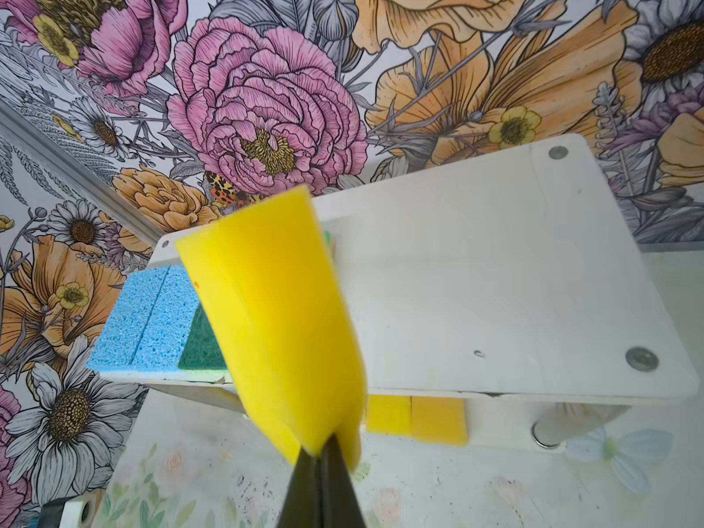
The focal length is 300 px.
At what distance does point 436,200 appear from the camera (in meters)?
0.28

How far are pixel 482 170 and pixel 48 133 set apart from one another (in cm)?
80.4

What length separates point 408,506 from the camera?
452mm

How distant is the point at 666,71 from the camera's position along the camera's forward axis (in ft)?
1.20

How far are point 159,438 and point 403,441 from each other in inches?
22.01

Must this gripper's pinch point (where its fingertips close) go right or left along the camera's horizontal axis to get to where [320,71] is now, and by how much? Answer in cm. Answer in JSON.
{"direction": "left", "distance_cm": 3.5}

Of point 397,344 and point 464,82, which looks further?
point 464,82

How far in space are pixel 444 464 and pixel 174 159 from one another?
70.8cm

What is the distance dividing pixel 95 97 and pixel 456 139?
1.985 ft

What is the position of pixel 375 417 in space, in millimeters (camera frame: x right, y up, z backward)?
(33, -220, -450)

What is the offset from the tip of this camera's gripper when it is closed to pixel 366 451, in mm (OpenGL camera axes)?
(32, -248, -412)

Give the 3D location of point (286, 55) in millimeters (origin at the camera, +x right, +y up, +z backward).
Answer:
(-90, 259, -398)

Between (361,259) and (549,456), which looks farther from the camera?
(549,456)

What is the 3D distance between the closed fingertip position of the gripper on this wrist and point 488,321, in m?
0.16

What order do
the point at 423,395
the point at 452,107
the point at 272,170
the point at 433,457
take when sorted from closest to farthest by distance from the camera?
the point at 423,395 → the point at 452,107 → the point at 433,457 → the point at 272,170

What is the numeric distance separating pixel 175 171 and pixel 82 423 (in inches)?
22.92

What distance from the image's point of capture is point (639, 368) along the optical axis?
0.18m

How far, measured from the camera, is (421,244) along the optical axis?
0.866 feet

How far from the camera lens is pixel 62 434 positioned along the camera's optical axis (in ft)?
1.87

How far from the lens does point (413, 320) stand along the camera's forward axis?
0.23 metres

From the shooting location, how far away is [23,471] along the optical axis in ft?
1.66

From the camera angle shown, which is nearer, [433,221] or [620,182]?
[433,221]

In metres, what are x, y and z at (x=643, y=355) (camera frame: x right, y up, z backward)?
(0.159, -0.047, -0.180)

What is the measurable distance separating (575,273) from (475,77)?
280 millimetres

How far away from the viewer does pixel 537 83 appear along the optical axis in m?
0.39

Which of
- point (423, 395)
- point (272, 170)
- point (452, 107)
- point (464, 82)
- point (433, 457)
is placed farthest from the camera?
point (272, 170)

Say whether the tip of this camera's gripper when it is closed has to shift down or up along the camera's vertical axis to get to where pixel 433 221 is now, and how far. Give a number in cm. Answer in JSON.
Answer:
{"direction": "up", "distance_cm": 8.8}
